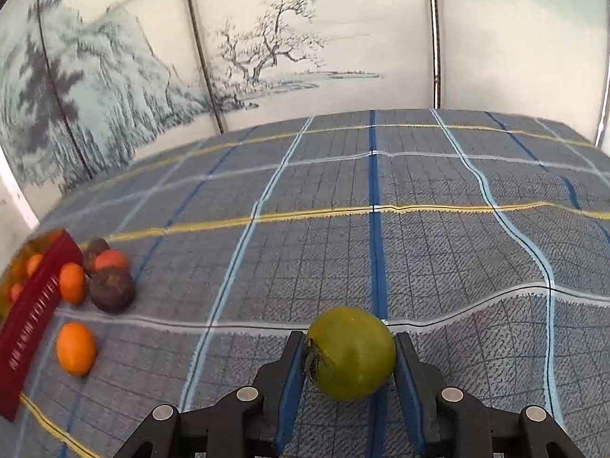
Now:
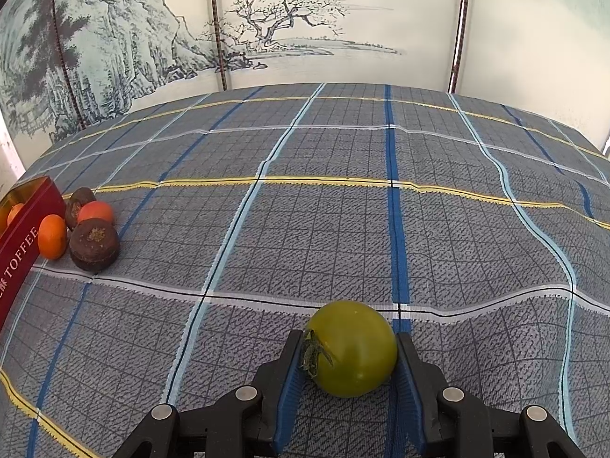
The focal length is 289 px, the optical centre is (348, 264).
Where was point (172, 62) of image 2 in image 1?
[168, 109]
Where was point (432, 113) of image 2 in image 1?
[414, 133]
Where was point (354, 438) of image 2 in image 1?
[339, 441]
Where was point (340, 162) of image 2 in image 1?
[325, 194]
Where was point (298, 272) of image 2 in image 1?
[289, 299]
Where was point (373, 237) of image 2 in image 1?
[355, 262]
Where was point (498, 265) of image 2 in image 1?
[475, 272]
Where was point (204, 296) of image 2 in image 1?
[210, 327]
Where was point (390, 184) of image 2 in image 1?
[372, 209]
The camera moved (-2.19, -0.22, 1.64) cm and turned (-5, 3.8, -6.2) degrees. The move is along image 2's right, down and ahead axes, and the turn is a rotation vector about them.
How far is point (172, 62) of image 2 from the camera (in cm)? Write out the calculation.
In image 1: (168, 109)
Lens distortion: too large to triangulate
Depth ~ 44.1 cm
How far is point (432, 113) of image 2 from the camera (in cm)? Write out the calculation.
In image 1: (414, 133)
Lens distortion: too large to triangulate
Depth ~ 32.2 cm
